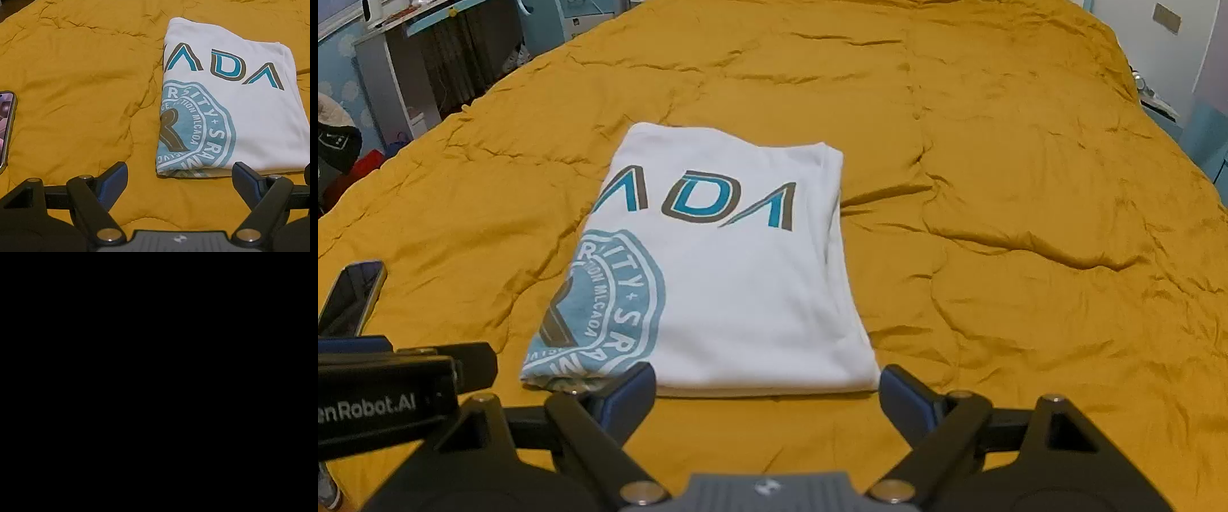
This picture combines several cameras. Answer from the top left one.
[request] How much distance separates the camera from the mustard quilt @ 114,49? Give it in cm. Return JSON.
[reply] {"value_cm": 43.5}
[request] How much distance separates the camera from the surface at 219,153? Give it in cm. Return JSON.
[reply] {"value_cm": 29.7}
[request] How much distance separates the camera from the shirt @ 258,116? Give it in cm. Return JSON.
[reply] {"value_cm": 33.0}
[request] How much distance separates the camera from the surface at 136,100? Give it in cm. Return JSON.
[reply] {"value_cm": 36.4}
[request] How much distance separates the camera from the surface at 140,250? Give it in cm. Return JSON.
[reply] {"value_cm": 5.9}
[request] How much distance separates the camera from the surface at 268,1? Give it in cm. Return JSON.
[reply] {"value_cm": 64.4}
